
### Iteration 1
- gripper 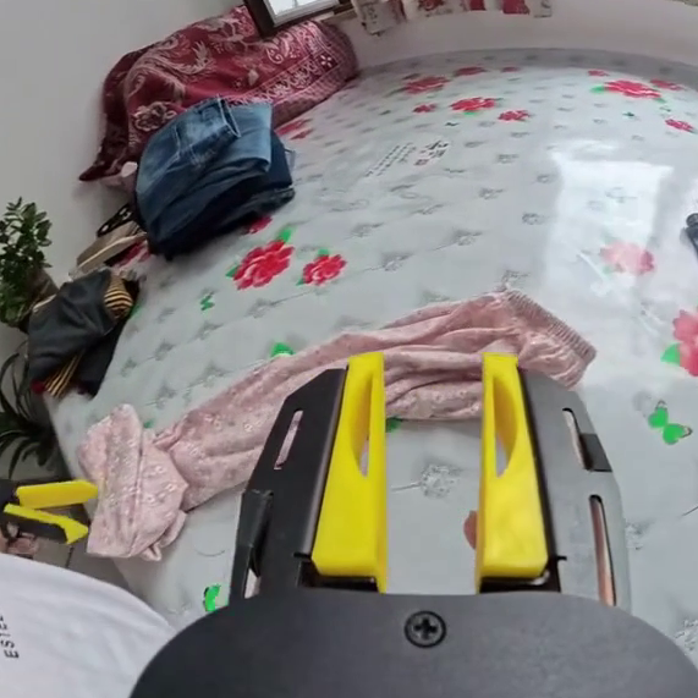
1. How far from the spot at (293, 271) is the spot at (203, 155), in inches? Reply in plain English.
Somewhere around 12.8 inches.
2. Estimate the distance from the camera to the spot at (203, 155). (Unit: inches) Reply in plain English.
That's 23.6 inches.
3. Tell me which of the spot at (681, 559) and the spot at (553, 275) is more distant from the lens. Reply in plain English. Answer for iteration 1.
The spot at (553, 275).
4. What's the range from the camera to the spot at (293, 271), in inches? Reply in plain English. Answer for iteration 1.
I'd estimate 22.4 inches.

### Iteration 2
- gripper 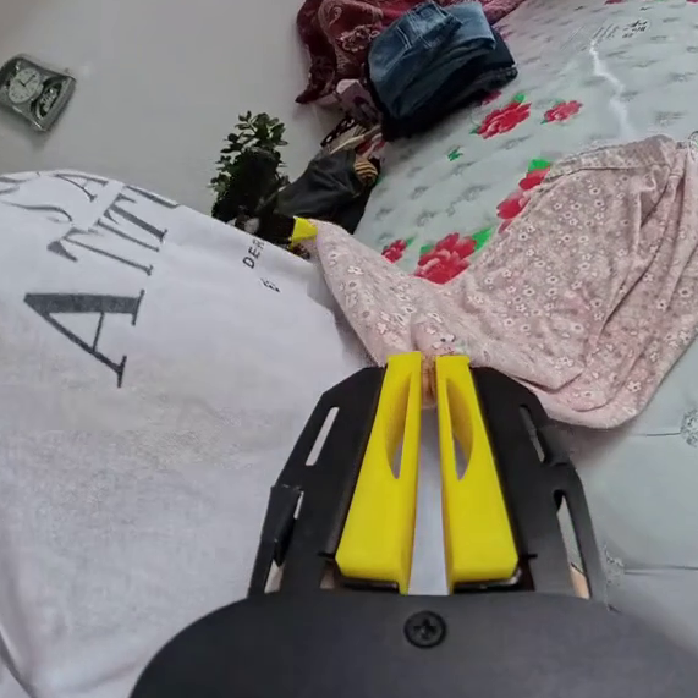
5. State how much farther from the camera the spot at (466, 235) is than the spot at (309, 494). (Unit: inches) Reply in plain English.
The spot at (466, 235) sits 16.2 inches further back.
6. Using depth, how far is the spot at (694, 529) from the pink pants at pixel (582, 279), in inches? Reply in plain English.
Estimated: 9.6 inches.
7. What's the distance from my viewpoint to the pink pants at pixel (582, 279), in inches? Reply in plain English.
Estimated at 11.0 inches.
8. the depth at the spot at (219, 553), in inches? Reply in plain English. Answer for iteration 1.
Its depth is about 12.5 inches.
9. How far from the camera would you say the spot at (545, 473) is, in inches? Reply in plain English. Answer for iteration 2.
2.6 inches.
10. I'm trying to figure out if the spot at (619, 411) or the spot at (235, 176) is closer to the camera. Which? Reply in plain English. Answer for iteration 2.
It's the spot at (619, 411).
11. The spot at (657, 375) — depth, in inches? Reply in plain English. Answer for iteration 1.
The spot at (657, 375) sits about 10.0 inches away.
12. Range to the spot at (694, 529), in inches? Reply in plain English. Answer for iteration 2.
The spot at (694, 529) sits about 5.4 inches away.
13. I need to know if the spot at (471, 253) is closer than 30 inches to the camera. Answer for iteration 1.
Yes
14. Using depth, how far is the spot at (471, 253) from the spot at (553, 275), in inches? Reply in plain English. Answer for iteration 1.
The distance is about 4.6 inches.
